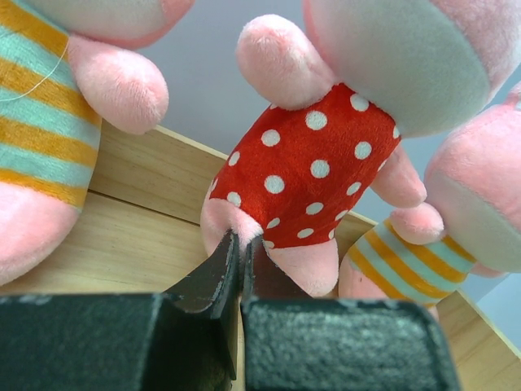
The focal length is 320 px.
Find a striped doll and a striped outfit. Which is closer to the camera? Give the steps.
Striped doll: pixel (66, 79), depth ≈ 11.5 cm
Striped outfit: pixel (422, 274), depth ≈ 21.9 cm
Depths: 11.5 < 21.9
Answer: striped doll
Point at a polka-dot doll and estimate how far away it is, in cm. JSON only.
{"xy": [378, 73], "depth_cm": 12.0}
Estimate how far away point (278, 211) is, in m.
0.14
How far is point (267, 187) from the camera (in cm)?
13.5
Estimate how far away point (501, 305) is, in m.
0.59
